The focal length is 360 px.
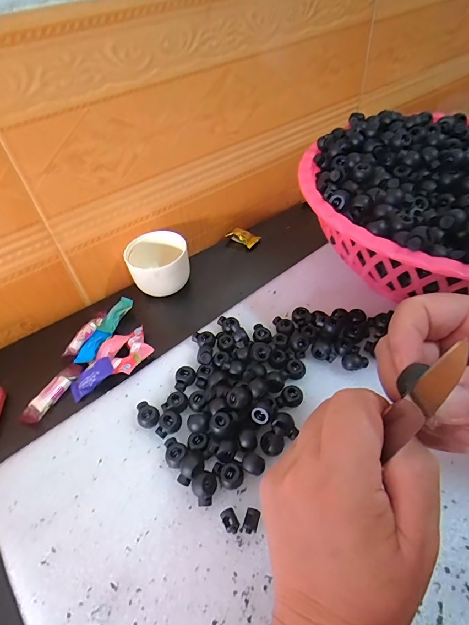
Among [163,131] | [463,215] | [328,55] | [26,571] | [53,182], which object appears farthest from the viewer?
[328,55]

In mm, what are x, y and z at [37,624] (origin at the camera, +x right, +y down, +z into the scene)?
(-120, 189, 220)

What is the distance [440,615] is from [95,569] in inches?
8.32

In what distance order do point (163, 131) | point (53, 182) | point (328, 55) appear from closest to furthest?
point (53, 182) → point (163, 131) → point (328, 55)

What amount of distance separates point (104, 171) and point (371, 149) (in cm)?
25.8

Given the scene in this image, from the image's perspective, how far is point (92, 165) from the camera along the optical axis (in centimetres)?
34.6

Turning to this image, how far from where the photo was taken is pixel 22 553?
24.6 centimetres

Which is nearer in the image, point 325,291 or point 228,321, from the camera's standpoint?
point 228,321

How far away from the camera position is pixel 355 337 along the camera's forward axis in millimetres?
334

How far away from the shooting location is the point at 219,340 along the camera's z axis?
1.135 ft

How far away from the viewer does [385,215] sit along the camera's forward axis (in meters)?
0.29

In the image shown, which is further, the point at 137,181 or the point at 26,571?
the point at 137,181

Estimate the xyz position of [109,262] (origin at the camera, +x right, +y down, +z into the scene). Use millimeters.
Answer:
(-144, -58, 416)

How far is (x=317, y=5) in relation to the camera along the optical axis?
15.26 inches

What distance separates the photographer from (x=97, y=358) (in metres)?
0.35

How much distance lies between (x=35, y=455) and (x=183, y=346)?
0.15 m

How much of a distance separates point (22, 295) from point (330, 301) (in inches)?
12.63

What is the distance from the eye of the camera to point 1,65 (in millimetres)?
267

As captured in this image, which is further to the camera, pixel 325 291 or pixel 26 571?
pixel 325 291

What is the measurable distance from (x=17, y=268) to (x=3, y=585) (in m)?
0.26

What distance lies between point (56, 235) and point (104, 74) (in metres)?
0.15

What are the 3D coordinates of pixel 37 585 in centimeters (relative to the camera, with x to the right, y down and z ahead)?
(-12.7, 17.5, 23.3)

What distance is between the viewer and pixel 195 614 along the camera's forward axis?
21.7 cm
